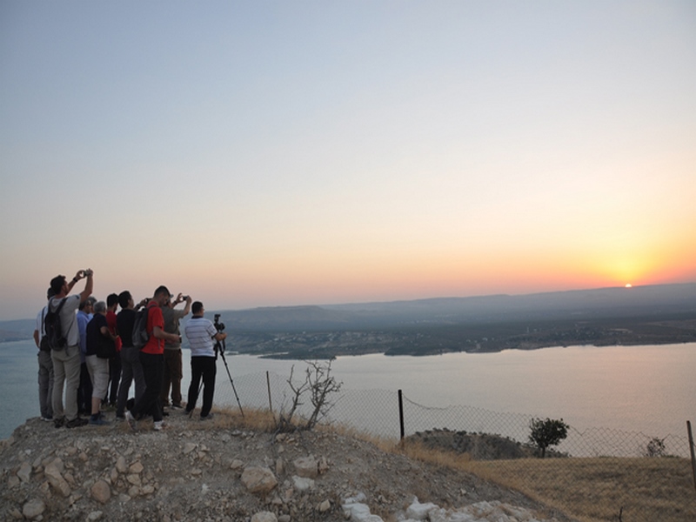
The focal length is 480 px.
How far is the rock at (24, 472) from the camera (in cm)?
566.8
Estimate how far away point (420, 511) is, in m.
5.836
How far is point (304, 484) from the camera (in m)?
5.953
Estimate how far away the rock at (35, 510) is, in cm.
529.3
